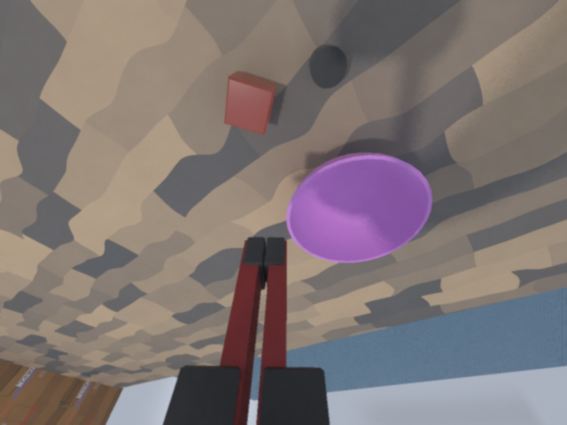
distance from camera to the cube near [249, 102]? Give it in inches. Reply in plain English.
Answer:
It's roughly 6.0 inches from the lens.
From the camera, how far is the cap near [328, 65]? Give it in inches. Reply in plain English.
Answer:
Maybe 5.5 inches.
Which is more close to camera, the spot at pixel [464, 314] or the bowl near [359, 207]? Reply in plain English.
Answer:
Looks like the bowl near [359, 207].
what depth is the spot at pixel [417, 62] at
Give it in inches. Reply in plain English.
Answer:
6.2 inches from the camera.
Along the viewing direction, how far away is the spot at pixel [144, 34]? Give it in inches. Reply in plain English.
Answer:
About 6.1 inches from the camera.
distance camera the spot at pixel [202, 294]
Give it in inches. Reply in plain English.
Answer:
The depth is 15.3 inches.
